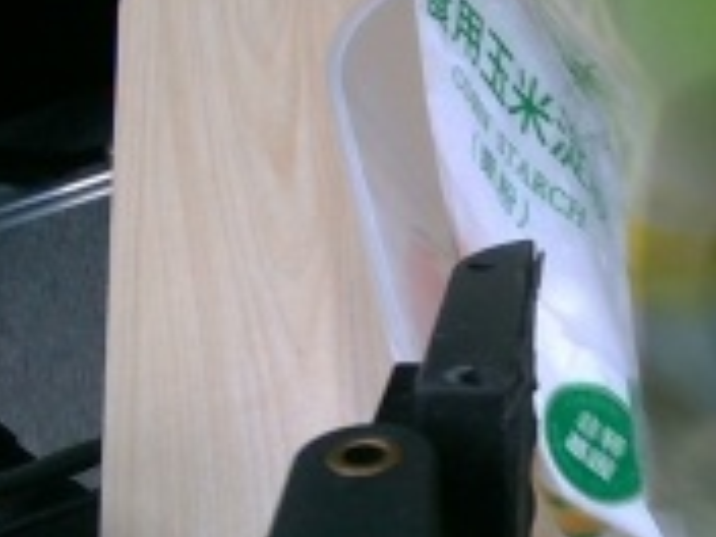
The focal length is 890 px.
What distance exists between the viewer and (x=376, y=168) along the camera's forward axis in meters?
0.200

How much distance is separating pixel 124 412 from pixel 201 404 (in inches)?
1.03

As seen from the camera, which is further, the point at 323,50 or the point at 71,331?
the point at 71,331

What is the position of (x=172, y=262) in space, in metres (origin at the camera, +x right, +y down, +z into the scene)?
(-0.061, -0.002, 0.322)

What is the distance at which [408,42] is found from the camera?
220mm

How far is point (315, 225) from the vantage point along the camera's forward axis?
1.008 ft

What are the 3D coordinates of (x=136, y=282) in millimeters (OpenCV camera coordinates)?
(-73, 5, 323)

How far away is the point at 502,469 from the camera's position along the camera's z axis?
0.246 feet

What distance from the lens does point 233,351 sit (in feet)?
0.966

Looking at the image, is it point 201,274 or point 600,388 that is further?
point 201,274

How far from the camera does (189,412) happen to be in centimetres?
29.0

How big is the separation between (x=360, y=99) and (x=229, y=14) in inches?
7.36

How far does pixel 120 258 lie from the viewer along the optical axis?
33.1 centimetres

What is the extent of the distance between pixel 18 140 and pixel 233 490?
1.237 meters

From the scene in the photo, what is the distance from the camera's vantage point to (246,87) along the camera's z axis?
35.3 cm

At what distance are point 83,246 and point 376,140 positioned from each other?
3.753 ft

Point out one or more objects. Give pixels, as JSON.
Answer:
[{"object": "green-and-white starch pouch", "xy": [583, 128]}]
